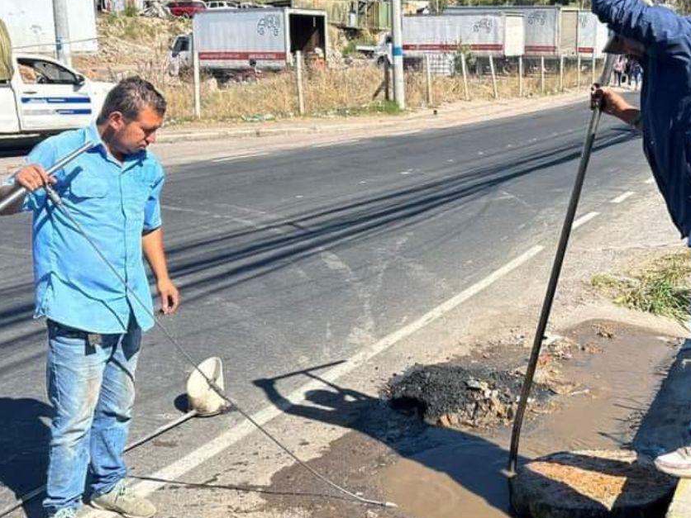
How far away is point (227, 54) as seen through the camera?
3712cm

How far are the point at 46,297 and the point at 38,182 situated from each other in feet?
1.51

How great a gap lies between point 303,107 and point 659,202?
1595 centimetres

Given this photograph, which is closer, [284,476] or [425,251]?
[284,476]

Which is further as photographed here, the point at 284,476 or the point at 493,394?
the point at 493,394

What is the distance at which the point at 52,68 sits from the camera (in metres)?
17.2

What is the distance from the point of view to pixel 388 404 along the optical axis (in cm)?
499

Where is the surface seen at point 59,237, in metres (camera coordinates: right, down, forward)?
(-1.10, -0.08, 3.39)

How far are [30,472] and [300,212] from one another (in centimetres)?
654

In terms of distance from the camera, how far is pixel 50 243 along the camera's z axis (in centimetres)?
339

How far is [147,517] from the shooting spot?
3.73m

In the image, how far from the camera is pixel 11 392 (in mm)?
5045

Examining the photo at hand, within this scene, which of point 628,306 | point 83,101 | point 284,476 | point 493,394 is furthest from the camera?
point 83,101

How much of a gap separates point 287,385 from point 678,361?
2278mm

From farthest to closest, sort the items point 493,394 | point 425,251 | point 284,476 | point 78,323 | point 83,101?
point 83,101 > point 425,251 > point 493,394 > point 284,476 > point 78,323

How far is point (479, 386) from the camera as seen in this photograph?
16.2 feet

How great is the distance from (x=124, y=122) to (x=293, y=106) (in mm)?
23082

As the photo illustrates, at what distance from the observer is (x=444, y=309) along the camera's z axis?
6756mm

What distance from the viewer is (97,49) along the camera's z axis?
42.9 meters

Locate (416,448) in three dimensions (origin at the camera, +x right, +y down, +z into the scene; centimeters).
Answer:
(36, 95, 447)

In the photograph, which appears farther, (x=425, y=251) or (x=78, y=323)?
(x=425, y=251)

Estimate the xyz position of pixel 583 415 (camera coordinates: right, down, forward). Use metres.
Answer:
(1.30, 0.85, 4.83)

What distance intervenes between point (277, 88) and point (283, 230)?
18.6m
